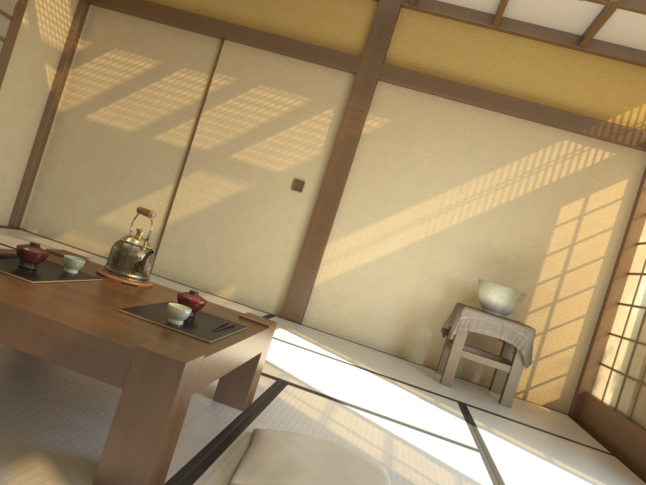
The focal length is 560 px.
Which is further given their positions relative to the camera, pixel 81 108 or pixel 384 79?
pixel 81 108

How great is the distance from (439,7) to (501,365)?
9.84 feet

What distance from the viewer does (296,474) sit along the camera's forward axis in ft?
5.12

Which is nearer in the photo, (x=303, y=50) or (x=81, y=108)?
(x=303, y=50)

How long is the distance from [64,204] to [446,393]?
12.6 feet

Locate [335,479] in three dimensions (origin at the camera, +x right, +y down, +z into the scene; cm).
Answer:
(4, 68, 160)

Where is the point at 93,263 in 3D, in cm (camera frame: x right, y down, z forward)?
(-99, 9, 240)

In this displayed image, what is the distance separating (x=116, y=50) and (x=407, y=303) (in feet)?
11.7

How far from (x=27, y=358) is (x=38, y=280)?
1.57 feet

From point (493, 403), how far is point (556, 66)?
282cm

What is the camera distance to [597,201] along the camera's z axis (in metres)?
4.60

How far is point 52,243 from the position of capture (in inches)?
195

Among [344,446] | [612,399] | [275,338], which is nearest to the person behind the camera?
[344,446]

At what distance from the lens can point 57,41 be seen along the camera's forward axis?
512cm

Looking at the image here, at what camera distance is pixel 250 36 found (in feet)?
16.4

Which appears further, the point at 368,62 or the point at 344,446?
the point at 368,62

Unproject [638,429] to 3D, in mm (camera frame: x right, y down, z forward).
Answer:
(1954, 1158, 3462)

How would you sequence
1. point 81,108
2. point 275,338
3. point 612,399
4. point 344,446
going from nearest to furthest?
point 344,446
point 275,338
point 612,399
point 81,108

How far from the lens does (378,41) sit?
483 centimetres

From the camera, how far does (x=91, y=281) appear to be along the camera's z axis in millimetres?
1988

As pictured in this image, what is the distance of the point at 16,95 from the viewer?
15.9ft

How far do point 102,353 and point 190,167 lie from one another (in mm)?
3925

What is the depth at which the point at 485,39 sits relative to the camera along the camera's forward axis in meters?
4.78
